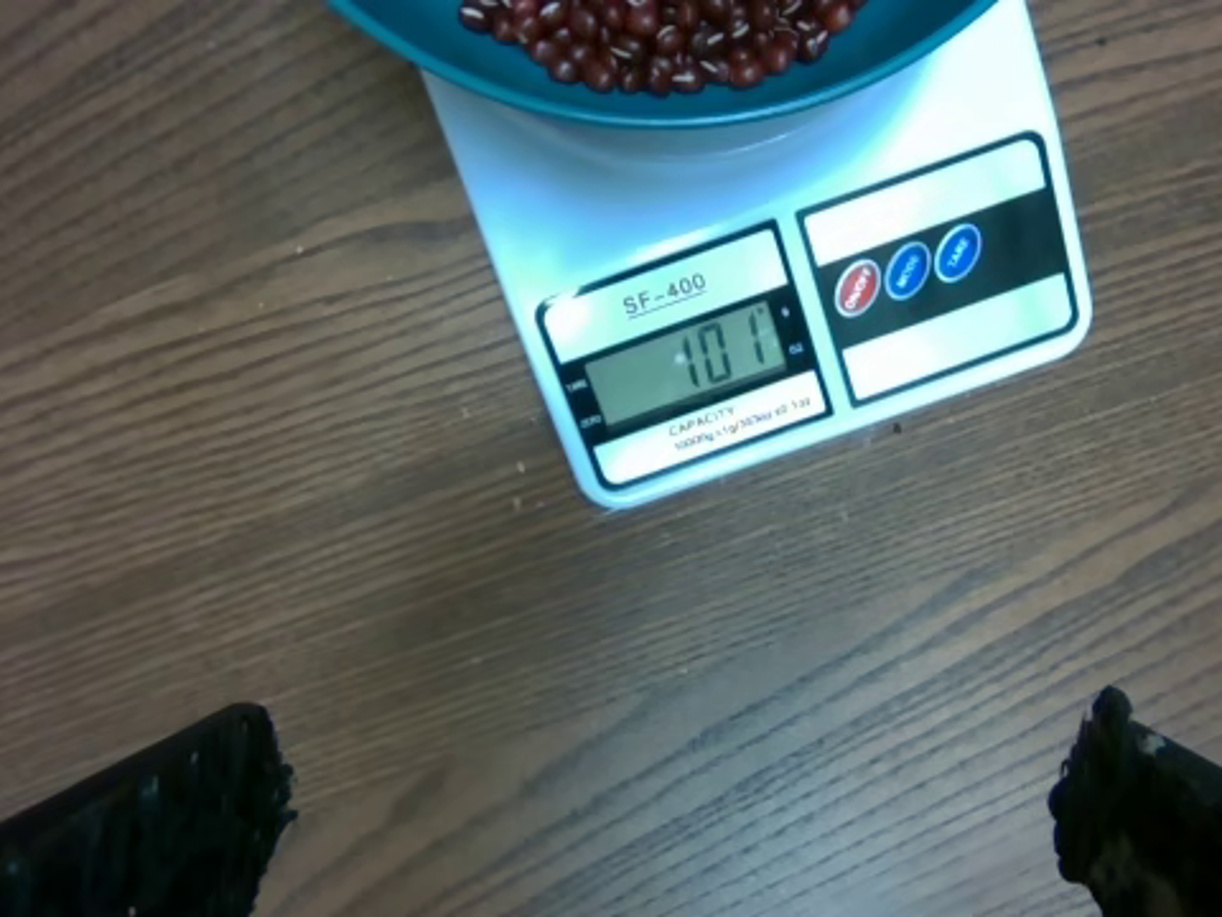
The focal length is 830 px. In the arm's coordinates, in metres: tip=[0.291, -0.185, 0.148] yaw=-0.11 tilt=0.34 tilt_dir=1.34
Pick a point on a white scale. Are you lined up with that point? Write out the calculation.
White scale: at (785, 276)
Going straight down, the gripper lands at: (665, 510)
Gap right in the picture: about 0.032 m
Gap up in the picture: about 0.068 m
Picture right, in the arm's axes = (cos(yaw), sin(yaw)) = (cos(-0.11), sin(-0.11)) = (0.994, -0.110)
Picture up, in the arm's axes = (-sin(yaw), cos(yaw)) = (0.110, 0.994)
Move = gap right * picture right + gap up * picture up = 0.032 * (0.994, -0.110) + 0.068 * (0.110, 0.994) = (0.039, 0.064) m
New position = tip + move = (0.291, -0.185) + (0.039, 0.064) = (0.330, -0.121) m
Length of the move = sqrt(0.039^2 + 0.064^2) = 0.075 m
Lined up (within 0.02 m)? 0.075 >= 0.02, so no
